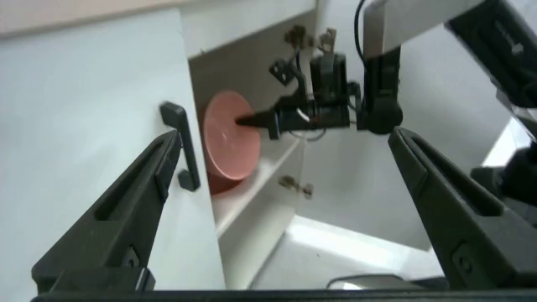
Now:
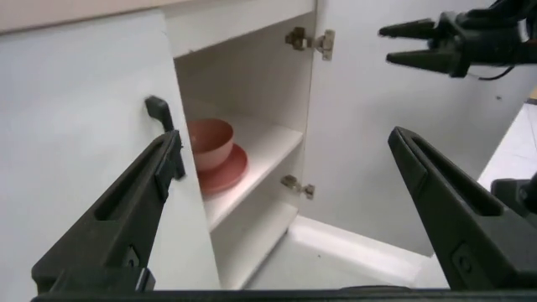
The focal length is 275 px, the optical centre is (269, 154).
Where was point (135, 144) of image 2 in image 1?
hidden
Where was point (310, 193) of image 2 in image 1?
[309, 193]
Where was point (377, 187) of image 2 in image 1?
[376, 185]
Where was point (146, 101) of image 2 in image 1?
[161, 107]
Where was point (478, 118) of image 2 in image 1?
[476, 115]
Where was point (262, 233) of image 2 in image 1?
[261, 235]
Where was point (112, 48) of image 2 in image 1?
[129, 50]
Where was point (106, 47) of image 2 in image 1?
[123, 49]
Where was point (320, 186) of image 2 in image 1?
[319, 185]
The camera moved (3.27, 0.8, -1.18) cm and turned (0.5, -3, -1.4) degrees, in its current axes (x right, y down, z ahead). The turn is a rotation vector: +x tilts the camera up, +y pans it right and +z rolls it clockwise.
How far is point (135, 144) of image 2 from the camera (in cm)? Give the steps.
Match in image 1: hidden, so can't triangulate
Depth by eye ≈ 24.1 cm
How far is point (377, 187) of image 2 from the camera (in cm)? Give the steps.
Match in image 1: (376, 185)
Lens distortion: small
Corrected for the turn = (376, 185) rotated by (-0.5, 3, 1.4) degrees = (392, 191)
Shift in x = 392 - 377 = 15 px
Pixels from centre = 392 - 269 = 123 px
Depth = (focal length · move right - pixels from centre · move ahead) / shift = (275 · 3.27 - 123 · (-1.18)) / 15 = (899.25 - (-145.14)) / 15 = 1044.39 / 15 = 69.6 cm
